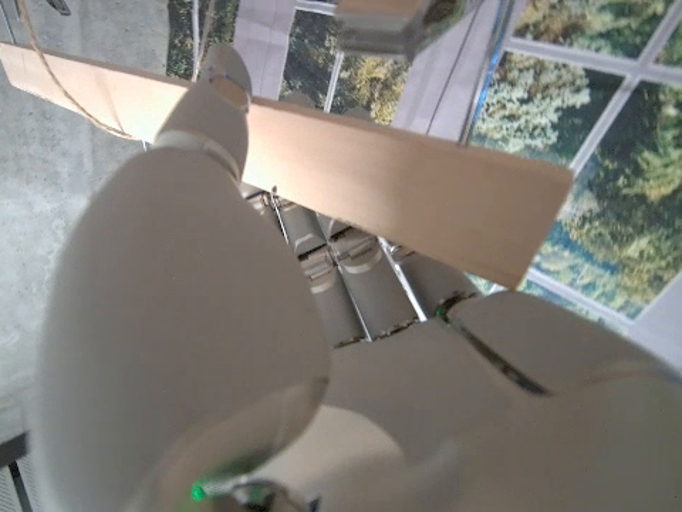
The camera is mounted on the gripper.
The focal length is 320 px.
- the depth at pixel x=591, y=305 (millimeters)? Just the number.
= 396
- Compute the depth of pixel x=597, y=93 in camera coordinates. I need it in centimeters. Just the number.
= 36.4
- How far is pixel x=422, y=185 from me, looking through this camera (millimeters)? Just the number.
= 102
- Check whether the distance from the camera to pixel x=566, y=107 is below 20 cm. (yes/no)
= no
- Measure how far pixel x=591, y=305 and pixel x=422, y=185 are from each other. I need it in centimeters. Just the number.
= 39.0
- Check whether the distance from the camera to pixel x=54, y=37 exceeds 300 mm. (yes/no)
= yes
